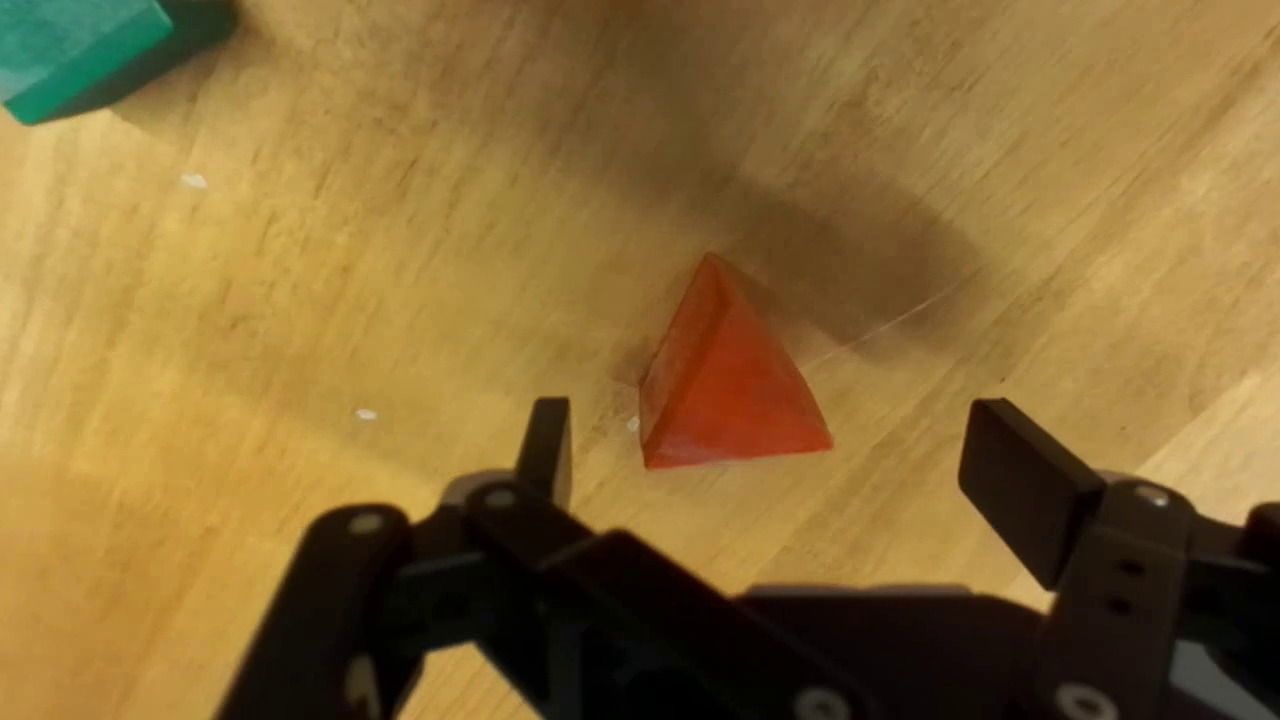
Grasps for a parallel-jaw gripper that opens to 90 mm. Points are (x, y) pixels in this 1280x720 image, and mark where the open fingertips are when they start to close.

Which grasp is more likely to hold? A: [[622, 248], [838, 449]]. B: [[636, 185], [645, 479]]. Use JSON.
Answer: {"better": "A", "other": "slips"}

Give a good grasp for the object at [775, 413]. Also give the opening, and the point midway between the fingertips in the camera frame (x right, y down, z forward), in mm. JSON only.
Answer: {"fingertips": [[676, 475], [777, 203]], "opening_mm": 81, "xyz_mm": [21, -3, 191]}

